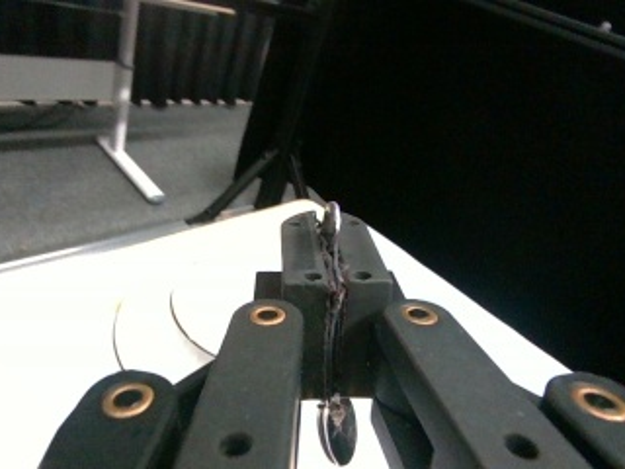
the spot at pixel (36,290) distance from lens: 15 inches
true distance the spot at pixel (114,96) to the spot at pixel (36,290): 58 inches
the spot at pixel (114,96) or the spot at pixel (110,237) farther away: the spot at pixel (114,96)
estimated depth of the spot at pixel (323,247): 4 inches
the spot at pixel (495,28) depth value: 44 inches
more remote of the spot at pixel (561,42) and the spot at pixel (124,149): the spot at pixel (124,149)
